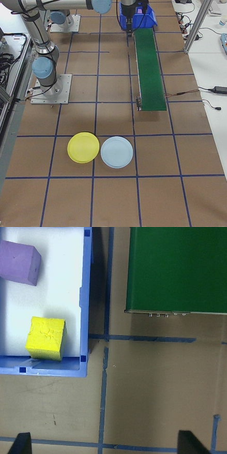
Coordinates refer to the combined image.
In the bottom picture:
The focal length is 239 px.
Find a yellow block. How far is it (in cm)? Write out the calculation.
Position in the image: (46, 338)
Endpoints: (43, 359), (47, 318)
Size in the image = sqrt((47 - 43)^2 + (359 - 318)^2) = 41 px
Physical size: about 7.5 cm
Depth = focal length * physical size / size in the image = 239 * 7.5 / 41 = 43.7 cm
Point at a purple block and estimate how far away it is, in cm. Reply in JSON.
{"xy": [17, 263], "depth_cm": 41.1}
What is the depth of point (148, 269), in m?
0.421
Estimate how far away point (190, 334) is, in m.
0.492
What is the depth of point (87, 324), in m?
0.368
